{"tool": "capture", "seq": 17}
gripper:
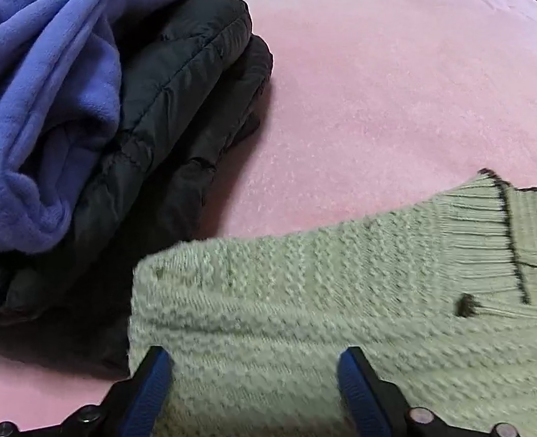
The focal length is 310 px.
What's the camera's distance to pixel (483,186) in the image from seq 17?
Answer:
approx. 150 millimeters
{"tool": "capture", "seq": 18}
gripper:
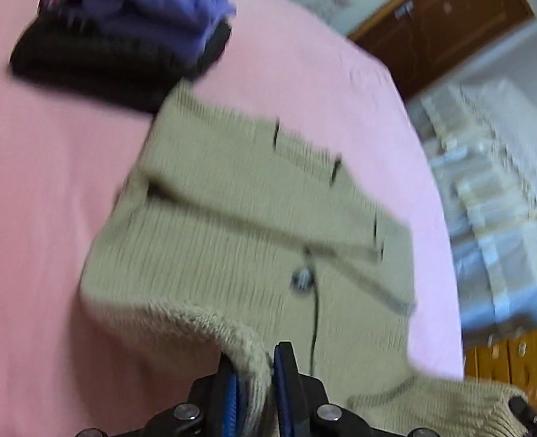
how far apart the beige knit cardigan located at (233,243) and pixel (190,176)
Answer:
approx. 98 millimeters
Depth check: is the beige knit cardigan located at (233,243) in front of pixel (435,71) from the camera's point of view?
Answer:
yes
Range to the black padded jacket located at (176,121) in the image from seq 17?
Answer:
approx. 123 millimeters
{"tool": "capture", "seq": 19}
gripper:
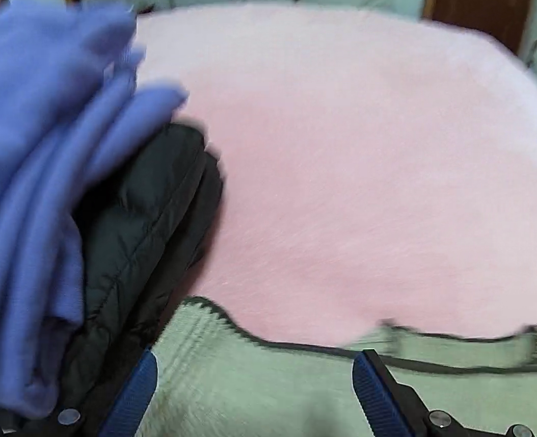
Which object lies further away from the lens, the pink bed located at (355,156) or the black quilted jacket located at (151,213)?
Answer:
the pink bed
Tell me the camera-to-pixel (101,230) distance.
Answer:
approx. 155 millimeters
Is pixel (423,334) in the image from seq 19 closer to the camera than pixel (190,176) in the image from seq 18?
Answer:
yes
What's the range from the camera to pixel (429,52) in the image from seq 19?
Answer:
approx. 624 millimeters
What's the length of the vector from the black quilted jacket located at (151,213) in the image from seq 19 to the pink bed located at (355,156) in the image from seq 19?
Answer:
approx. 237 millimeters
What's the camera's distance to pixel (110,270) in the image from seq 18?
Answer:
approx. 272 millimeters
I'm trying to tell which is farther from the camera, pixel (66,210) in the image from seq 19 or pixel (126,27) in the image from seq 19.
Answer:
pixel (126,27) in the image from seq 19
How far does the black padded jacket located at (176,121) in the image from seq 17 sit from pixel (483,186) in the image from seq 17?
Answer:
approx. 163 millimeters
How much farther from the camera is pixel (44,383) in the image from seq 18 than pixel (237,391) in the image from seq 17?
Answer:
84 millimeters
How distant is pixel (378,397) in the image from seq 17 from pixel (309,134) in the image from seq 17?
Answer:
approx. 171 millimeters
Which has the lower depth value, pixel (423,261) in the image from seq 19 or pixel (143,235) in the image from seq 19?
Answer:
pixel (143,235) in the image from seq 19
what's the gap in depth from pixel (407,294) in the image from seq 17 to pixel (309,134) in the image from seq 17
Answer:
approx. 83 millimeters
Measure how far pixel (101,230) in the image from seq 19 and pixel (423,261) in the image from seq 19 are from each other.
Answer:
approx. 242 millimeters
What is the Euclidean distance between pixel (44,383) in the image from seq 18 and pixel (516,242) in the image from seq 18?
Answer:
approx. 1510 millimeters
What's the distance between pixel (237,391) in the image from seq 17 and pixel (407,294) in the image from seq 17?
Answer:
approx. 83 millimeters
